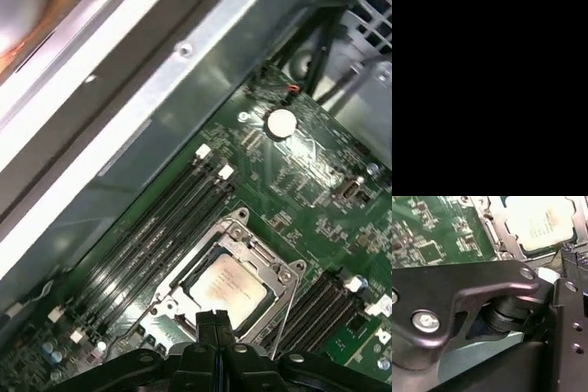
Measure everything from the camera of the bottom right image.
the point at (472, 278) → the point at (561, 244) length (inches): 5.3
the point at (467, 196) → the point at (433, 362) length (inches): 6.3
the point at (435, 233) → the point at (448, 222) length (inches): 0.6
